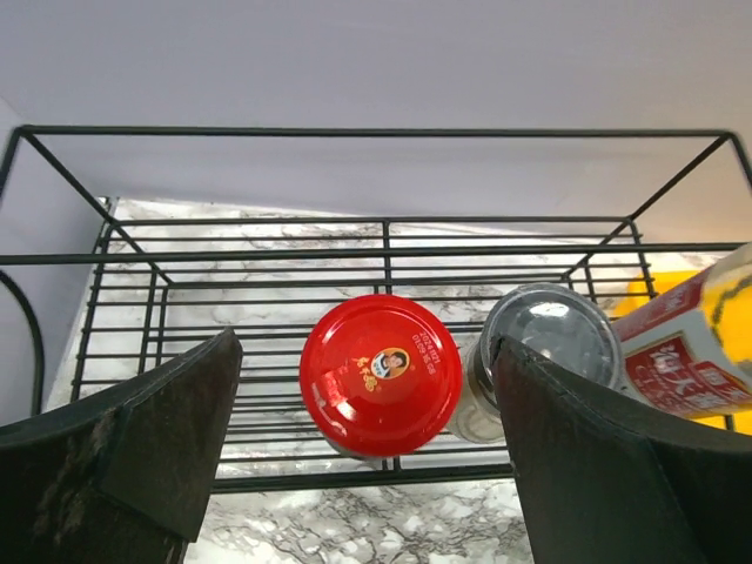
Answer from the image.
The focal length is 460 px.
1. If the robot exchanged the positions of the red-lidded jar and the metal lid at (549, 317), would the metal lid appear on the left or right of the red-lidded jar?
left
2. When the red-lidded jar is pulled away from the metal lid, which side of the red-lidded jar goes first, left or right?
left
